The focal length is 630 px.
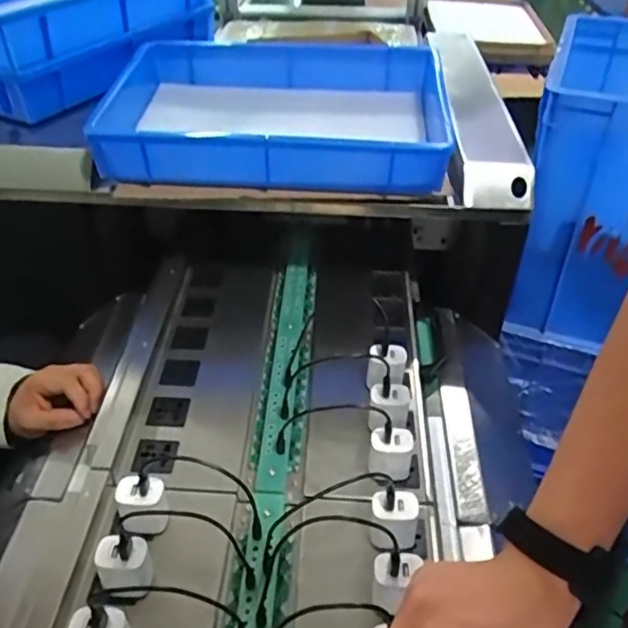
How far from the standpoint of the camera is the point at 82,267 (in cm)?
92.7

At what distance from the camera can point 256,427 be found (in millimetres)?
699

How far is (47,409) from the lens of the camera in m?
0.676

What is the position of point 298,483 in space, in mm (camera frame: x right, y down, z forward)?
(-16, 173, 640)

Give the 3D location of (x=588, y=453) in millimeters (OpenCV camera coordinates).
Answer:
(182, 92, 417)

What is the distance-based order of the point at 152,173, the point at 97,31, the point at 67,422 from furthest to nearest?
1. the point at 97,31
2. the point at 152,173
3. the point at 67,422

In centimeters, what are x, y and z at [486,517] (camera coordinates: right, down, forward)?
(17.2, 20.4, 63.0)

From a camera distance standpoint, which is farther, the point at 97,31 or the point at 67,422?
the point at 97,31

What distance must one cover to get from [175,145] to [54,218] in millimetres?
214

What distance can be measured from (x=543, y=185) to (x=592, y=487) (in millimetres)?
479

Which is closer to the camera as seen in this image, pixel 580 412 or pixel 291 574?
pixel 580 412

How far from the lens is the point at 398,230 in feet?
3.293

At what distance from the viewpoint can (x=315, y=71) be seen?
3.075 ft

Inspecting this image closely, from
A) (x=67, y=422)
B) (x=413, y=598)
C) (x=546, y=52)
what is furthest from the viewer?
(x=546, y=52)

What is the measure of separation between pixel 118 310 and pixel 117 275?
12.5 centimetres

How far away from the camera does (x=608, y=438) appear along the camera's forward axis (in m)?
0.413

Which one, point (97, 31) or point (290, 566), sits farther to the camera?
point (97, 31)

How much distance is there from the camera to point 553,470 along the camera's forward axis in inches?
16.96

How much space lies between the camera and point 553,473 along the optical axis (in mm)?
431

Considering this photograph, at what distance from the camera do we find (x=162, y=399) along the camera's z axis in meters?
0.699

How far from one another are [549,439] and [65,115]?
2.861ft

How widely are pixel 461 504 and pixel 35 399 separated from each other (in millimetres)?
461

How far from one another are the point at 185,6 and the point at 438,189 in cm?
54.0
